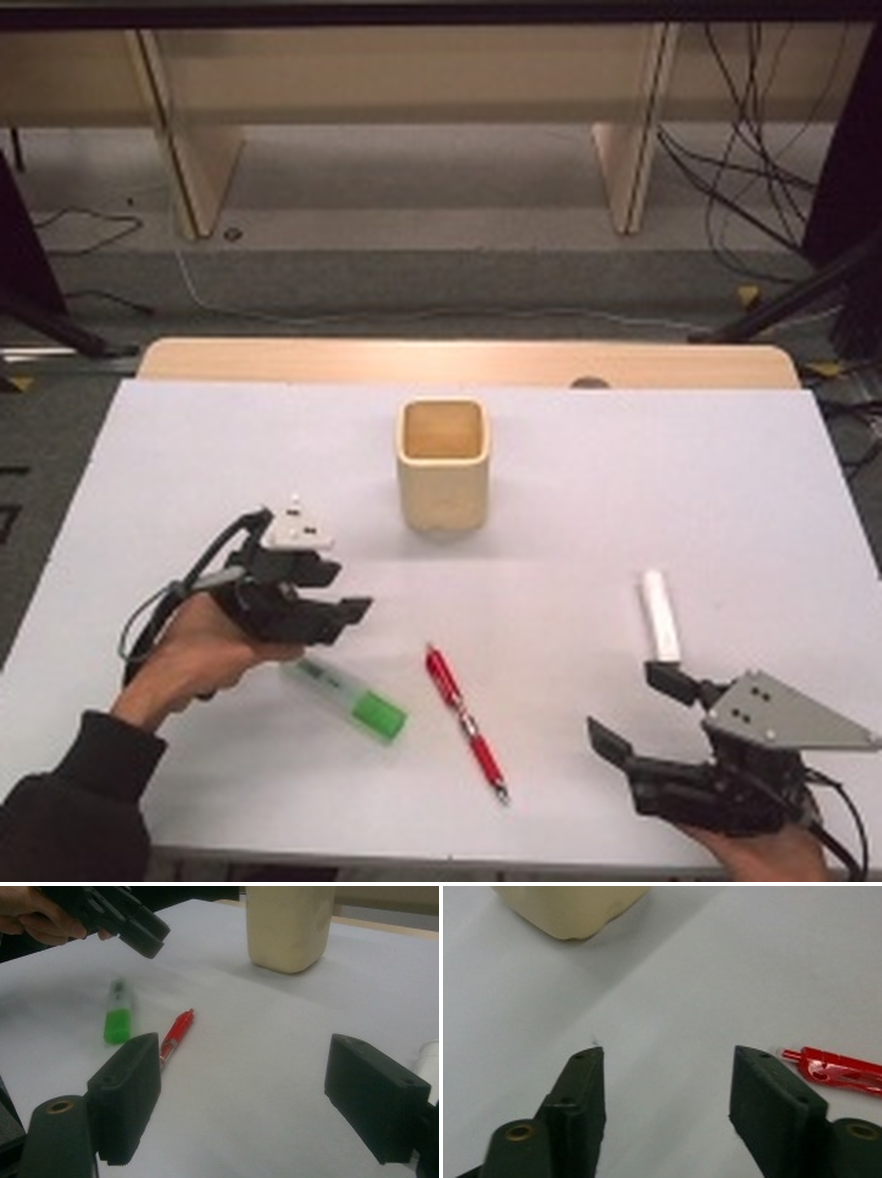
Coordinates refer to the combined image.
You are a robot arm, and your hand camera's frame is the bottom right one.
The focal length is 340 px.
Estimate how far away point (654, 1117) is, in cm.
16.0
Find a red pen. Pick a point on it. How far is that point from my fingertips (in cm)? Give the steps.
Where the fingertips would meet: pixel (670, 1072), depth ≈ 11.4 cm
Red pen: pixel (873, 1078), depth ≈ 15.9 cm
Forward = object depth - fingertip depth = 15.9 - 11.4 = 4.5 cm
Right of the fingertips ≈ 10.0 cm
Down from the fingertips ≈ 0.6 cm
Total distance = sqrt(forward^2 + right^2 + down^2) = sqrt(4.5^2 + 10.0^2 + 0.6^2) = 11.0 cm
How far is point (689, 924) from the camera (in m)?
0.213
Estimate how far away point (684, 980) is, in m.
0.194
